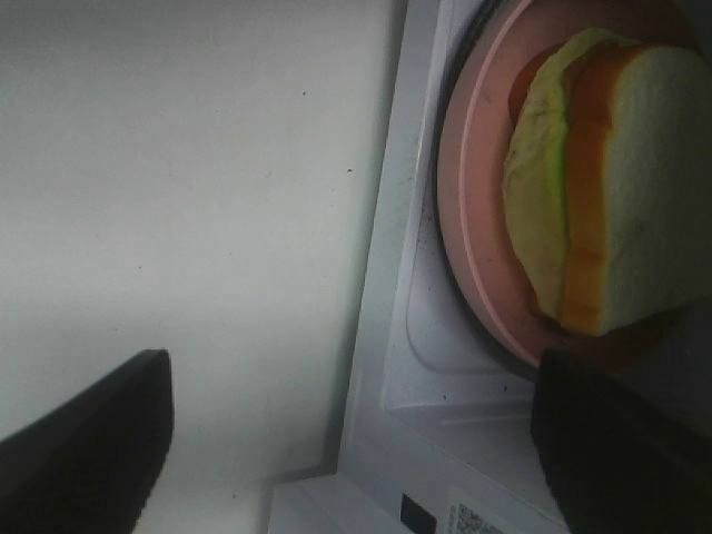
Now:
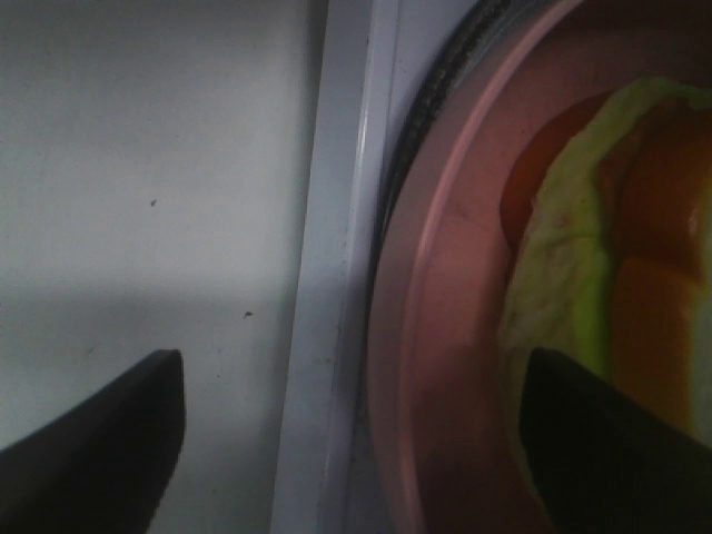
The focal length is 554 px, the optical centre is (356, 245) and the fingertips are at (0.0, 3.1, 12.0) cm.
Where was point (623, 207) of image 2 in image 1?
[576, 94]
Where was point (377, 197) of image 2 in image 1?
[441, 86]
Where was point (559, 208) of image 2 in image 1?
[541, 95]
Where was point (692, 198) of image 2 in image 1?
[610, 87]
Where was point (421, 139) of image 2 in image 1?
[467, 55]
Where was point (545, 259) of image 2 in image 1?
[532, 123]
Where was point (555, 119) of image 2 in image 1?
[542, 51]
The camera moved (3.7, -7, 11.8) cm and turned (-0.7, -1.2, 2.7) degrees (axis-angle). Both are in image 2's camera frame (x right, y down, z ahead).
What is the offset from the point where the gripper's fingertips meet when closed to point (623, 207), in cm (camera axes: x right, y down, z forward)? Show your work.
In image 1: (576, 94)
Lens distortion: small
Corrected for the turn = (576, 94) rotated by (0.7, 1.2, -2.7) degrees = (583, 75)
Disparity in y = 75 - 207 = -132 px
Pixels from centre = 75 - 245 = -170 px
Depth = (focal length × move down - pixels from centre × move ahead) / disparity = (554 × (-7) - (-170) × 11.8) / (-132) = (-3878 - (-2006)) / (-132) = -1872 / (-132) = 14.2 cm
Right of the camera = (x - centre x) × depth / focal length = (623 - 356) × 14.2 / 554 = 6.8 cm
Down from the camera = (y - centre y) × depth / focal length = (207 - 245) × 14.2 / 554 = -1.0 cm
From the fingertips = (right, down, depth) - fingertips = (6.8, -1.0, 14.2) - (0.0, 3.1, 12.0) = (6.8, -4.1, 2.2) cm
Between the fingers? no
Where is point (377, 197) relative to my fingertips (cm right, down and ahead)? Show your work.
In image 1: (441, 86)
Lens distortion: small
Corrected for the turn = (441, 86) rotated by (0.7, 1.2, -2.7) degrees = (445, 74)
Disparity in y = 74 - 197 = -123 px
Pixels from centre = 74 - 245 = -171 px
Depth = (focal length × move down - pixels from centre × move ahead) / disparity = (554 × (-7) - (-171) × 11.8) / (-123) = (-3878 - (-2017.8)) / (-123) = -1860.2 / (-123) = 15.1 cm
Right of the camera = (x - centre x) × depth / focal length = (377 - 356) × 15.1 / 554 = 0.6 cm
Down from the camera = (y - centre y) × depth / focal length = (197 - 245) × 15.1 / 554 = -1.3 cm
From the fingertips = (right, down, depth) - fingertips = (0.6, -1.3, 15.1) - (0.0, 3.1, 12.0) = (0.6, -4.4, 3.1) cm
Between the fingers? no
